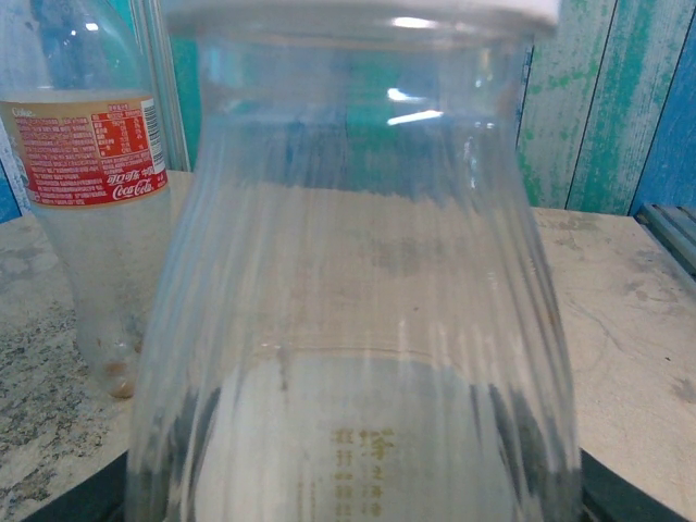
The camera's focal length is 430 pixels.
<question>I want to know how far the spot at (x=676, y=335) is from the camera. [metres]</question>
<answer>0.306 metres</answer>
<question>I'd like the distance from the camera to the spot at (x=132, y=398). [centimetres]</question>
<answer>24.3 centimetres</answer>
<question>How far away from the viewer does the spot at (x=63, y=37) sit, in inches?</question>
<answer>6.7 inches</answer>
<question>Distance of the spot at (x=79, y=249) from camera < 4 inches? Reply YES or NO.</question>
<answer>NO</answer>
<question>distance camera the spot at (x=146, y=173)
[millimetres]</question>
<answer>200 millimetres</answer>
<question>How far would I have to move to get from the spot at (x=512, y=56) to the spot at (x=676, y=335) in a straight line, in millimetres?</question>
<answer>385 millimetres</answer>
